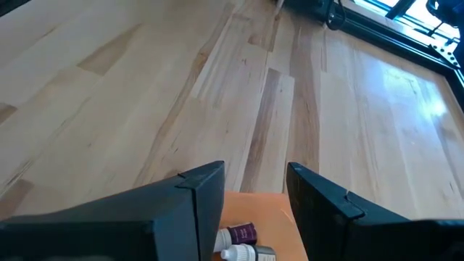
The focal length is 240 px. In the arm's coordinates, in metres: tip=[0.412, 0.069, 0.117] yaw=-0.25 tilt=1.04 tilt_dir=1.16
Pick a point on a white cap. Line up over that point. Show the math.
White cap: at (222, 243)
Going straight down, the gripper lands at: (211, 236)
Offset right in the image ≈ 0.006 m
Offset up in the image ≈ -0.009 m
Image right, in the arm's axes = (cos(yaw), sin(yaw)) = (cos(-0.25), sin(-0.25)) = (0.969, -0.247)
Image up, in the arm's axes = (-sin(yaw), cos(yaw)) = (0.247, 0.969)
Move = offset right × image right + offset up × image up = 0.006 × (0.969, -0.247) + (-0.009) × (0.247, 0.969) = (0.004, -0.010) m
Target = tip + move = (0.412, 0.069) + (0.004, -0.010) = (0.416, 0.059) m
Length of the move = √(0.004² + (-0.010)²) = 0.011 m
Lined up before moving (within 0.02 m)? 0.011 < 0.02, so yes
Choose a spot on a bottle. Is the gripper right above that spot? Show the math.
Bottle: at (241, 234)
Going straight down, the gripper lands at: (211, 236)
Offset right in the image ≈ 0.022 m
Offset up in the image ≈ -0.002 m
Image right, in the arm's axes = (cos(yaw), sin(yaw)) = (cos(-0.25), sin(-0.25)) = (0.969, -0.247)
Image up, in the arm's axes = (-sin(yaw), cos(yaw)) = (0.247, 0.969)
Move = offset right × image right + offset up × image up = 0.022 × (0.969, -0.247) + (-0.002) × (0.247, 0.969) = (0.021, -0.007) m
Target = tip + move = (0.412, 0.069) + (0.021, -0.007) = (0.433, 0.062) m
Length of the move = √(0.021² + (-0.007)²) = 0.022 m
Lined up (within 0.02 m)? 0.022 ≥ 0.02, so no
